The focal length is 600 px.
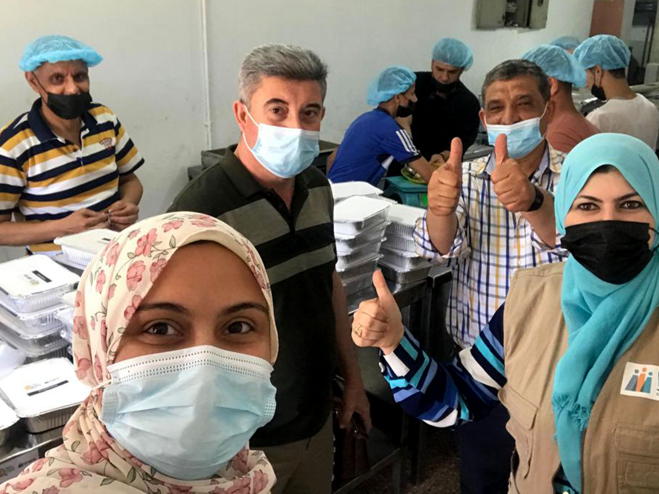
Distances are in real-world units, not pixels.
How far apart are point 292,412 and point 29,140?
1392mm

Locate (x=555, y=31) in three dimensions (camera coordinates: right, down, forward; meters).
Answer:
(2.38, -2.27, 6.30)

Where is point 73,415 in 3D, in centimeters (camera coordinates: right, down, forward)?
(-36, 24, 86)

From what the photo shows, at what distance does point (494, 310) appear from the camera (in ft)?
5.99

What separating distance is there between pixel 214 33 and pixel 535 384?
3.00 metres

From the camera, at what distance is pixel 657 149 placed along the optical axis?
4.54 meters

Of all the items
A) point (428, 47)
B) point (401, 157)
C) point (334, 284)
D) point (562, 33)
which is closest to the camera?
point (334, 284)

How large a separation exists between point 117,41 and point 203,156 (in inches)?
31.4

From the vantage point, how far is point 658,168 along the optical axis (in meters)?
1.23

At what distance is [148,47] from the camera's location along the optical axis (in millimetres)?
3284

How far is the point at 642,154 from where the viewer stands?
4.01 ft

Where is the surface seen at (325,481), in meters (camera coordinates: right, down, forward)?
(-0.01, 0.68, 1.75)

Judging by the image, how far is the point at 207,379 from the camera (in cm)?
80

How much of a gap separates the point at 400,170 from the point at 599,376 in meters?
2.32

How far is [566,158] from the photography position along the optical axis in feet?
4.41

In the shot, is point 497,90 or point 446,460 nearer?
point 497,90

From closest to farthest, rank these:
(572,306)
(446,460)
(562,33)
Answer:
(572,306) → (446,460) → (562,33)

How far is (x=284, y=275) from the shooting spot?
1489 mm

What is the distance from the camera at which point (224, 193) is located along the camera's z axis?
146 cm

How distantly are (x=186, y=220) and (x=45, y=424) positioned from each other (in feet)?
2.56

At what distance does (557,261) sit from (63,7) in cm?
259

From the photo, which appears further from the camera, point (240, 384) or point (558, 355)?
point (558, 355)
